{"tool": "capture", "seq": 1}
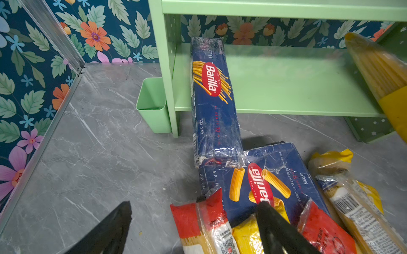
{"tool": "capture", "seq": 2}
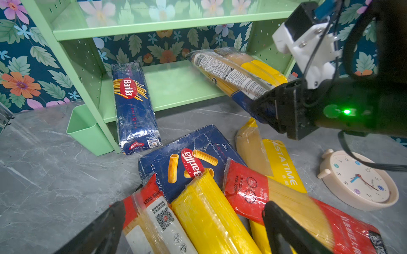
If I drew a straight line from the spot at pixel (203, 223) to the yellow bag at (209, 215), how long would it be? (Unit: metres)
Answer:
0.014 m
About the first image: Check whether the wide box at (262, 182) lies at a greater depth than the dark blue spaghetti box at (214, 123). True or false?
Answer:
true
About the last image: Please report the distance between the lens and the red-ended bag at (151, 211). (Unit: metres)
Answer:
0.220 m
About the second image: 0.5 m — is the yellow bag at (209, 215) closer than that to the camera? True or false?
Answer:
true
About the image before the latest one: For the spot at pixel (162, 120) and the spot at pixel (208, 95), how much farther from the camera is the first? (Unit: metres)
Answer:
0.094 m
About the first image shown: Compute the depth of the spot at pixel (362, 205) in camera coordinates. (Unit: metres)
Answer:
0.233 m
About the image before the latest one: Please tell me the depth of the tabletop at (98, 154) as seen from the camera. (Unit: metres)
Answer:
0.348 m
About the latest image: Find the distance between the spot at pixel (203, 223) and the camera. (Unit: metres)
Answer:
0.225 m
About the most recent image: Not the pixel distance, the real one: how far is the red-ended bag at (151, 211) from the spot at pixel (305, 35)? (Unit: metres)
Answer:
0.299 m
